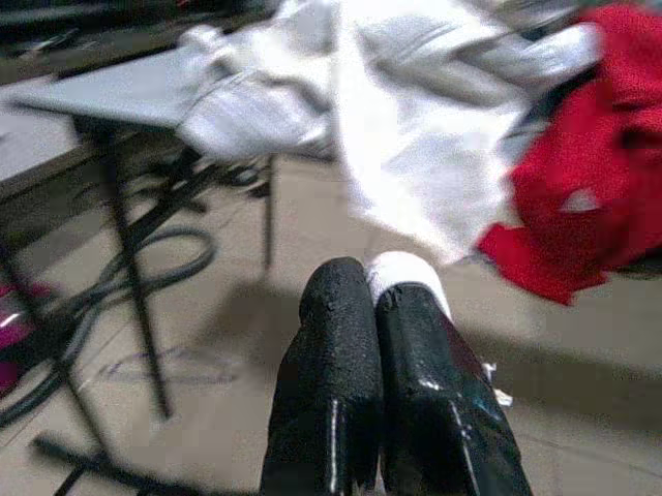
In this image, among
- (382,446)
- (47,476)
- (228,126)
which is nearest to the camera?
(382,446)

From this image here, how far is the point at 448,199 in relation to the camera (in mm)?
391

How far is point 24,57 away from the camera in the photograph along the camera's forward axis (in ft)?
3.302

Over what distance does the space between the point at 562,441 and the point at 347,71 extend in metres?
0.943

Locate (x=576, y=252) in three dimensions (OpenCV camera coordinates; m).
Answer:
(0.244, 0.005, 0.416)

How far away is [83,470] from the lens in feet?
2.620

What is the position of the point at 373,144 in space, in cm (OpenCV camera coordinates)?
(3.9, -9.6, 39.0)

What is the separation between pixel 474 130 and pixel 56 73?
113.0cm

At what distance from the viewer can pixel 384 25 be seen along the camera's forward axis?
0.414 metres

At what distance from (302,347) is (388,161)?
0.343 m

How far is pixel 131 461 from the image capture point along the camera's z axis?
840mm

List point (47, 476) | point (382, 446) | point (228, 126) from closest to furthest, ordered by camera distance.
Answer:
point (382, 446), point (228, 126), point (47, 476)

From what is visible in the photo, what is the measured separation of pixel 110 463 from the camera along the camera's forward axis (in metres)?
0.788

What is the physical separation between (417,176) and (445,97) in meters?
0.088

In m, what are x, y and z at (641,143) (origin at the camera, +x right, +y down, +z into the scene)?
(0.281, -0.095, 0.377)

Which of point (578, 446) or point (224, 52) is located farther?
point (578, 446)

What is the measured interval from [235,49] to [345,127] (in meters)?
0.139

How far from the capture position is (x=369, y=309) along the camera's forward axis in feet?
0.245

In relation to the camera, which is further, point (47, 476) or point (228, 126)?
point (47, 476)

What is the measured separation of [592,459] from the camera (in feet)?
2.959

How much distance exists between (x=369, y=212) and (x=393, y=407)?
12.92 inches

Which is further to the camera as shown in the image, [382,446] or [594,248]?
[594,248]

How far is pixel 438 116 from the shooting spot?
40.3cm
